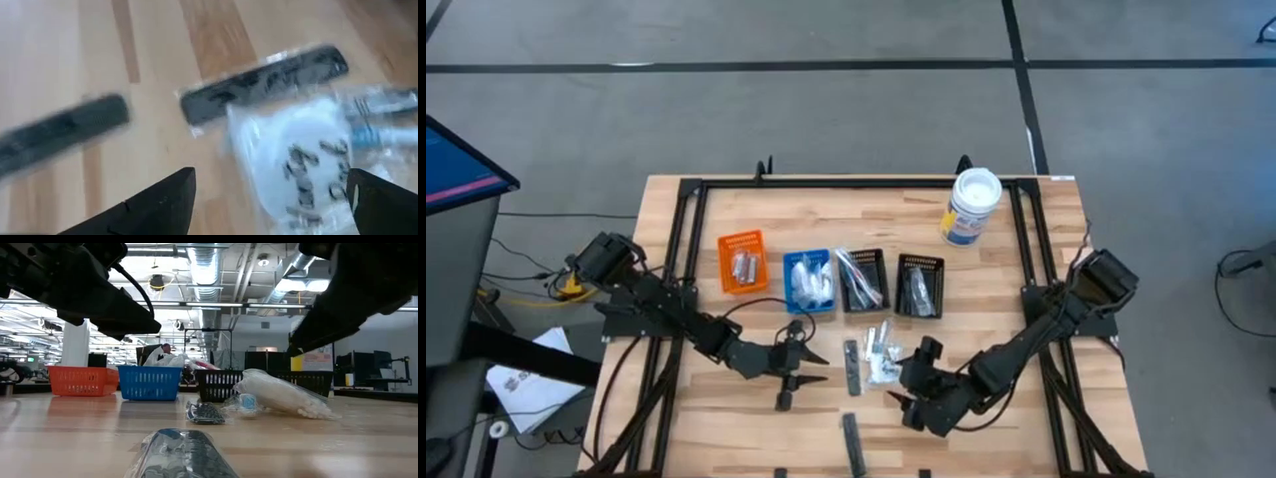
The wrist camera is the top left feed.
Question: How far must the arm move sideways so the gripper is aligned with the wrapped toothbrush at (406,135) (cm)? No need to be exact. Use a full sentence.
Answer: Measured sideways from the fingers, the position of the wrapped toothbrush at (406,135) is 9 cm right.

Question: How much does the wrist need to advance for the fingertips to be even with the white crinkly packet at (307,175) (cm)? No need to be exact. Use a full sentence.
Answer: The remaining forward travel before the fingers are even with the white crinkly packet at (307,175) is 3 cm.

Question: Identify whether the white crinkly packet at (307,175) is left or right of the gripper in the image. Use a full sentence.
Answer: The white crinkly packet at (307,175) is positioned to the gripper's right.

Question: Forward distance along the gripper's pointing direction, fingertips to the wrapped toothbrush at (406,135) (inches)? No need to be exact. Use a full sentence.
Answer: The approach depth from the fingertips to the wrapped toothbrush at (406,135) is about 3 in.

